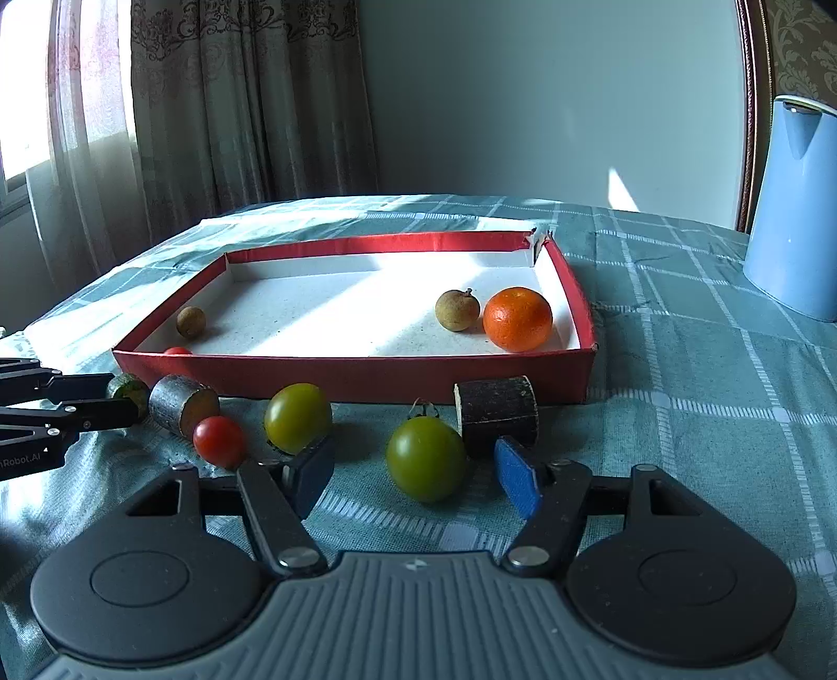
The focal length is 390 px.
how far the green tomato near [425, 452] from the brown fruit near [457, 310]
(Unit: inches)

5.0 in

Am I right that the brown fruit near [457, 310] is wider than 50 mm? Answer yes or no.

No

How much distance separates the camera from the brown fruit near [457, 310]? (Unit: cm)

25.5 cm

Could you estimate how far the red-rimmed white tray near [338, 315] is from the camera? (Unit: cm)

30.1 cm

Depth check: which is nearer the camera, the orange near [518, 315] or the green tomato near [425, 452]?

The green tomato

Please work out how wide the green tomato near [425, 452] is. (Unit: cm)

3.4 cm

